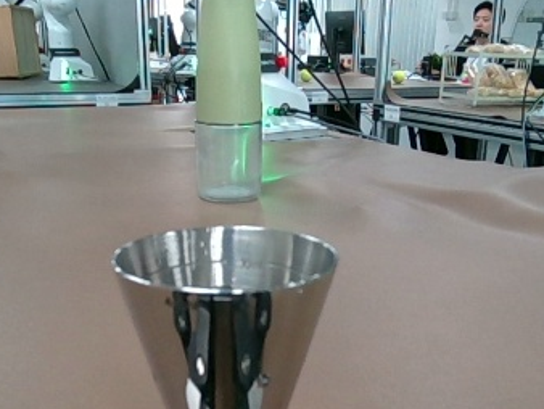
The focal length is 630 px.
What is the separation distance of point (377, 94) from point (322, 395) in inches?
75.87

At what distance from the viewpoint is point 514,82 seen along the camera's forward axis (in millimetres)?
2028

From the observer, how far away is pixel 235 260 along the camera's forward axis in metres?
0.148

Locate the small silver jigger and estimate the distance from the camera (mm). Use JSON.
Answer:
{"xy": [226, 321], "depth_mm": 111}

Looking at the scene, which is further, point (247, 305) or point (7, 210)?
point (7, 210)

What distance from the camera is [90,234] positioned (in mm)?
548

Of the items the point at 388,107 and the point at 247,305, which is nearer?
the point at 247,305

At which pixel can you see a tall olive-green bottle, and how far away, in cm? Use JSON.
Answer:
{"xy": [229, 63], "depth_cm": 64.5}

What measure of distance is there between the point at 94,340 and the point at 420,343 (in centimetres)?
18.5

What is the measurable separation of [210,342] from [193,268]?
0.034 metres

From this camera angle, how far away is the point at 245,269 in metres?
0.147

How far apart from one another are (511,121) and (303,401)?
1523 millimetres

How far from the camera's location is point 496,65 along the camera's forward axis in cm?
206.9

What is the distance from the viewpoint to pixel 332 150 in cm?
102.5

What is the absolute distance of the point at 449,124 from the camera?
1.859 m

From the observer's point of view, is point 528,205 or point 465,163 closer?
point 528,205

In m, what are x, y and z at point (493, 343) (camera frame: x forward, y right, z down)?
(0.350, 0.126, 0.079)

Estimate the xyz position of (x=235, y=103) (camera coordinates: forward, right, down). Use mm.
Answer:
(654, -38, -103)

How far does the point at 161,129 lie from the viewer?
1270mm
